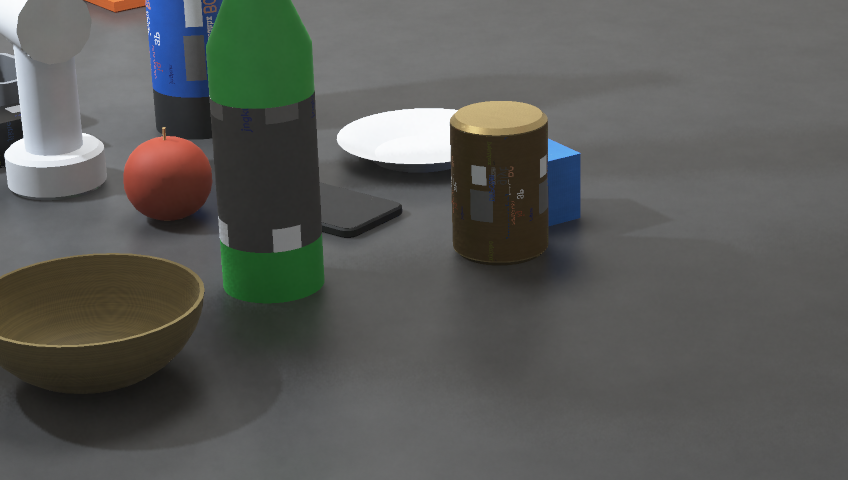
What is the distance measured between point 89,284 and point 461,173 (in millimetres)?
290

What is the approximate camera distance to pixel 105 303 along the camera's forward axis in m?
1.40

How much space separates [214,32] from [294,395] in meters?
0.27

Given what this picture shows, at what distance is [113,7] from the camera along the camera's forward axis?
7.250 ft

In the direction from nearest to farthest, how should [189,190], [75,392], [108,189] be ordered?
[75,392] → [189,190] → [108,189]

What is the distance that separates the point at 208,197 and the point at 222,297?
0.21m

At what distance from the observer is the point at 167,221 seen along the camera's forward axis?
5.286 ft

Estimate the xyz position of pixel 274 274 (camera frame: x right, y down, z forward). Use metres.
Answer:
(-0.109, 0.025, 1.443)

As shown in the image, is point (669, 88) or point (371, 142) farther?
point (669, 88)

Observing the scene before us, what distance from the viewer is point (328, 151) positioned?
175.9 cm

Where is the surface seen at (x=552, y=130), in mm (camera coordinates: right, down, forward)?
(117, -99, 1794)

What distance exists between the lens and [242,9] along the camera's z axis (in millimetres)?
1384

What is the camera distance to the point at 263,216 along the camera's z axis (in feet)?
4.68

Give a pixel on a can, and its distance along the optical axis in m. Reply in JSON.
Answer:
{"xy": [499, 182], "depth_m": 1.475}

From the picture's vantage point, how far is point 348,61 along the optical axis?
201.3 centimetres

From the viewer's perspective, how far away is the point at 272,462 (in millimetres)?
1224

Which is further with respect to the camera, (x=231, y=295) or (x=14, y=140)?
(x=14, y=140)

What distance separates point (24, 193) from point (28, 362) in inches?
16.43
